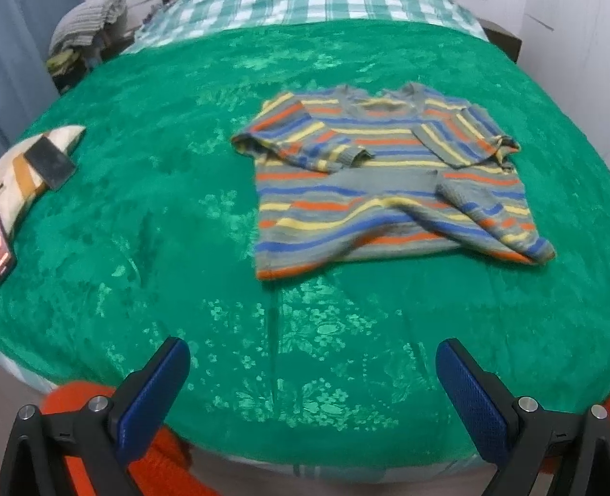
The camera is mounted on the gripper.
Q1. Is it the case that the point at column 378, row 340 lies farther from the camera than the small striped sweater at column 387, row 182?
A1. Nope.

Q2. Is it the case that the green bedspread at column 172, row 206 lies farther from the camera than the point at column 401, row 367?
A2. Yep.

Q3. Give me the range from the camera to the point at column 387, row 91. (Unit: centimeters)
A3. 46.2 centimeters.

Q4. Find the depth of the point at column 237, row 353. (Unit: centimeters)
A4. 24.4 centimeters.

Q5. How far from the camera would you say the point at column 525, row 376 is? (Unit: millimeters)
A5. 211 millimeters.

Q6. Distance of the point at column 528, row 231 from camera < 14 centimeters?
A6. Nope.

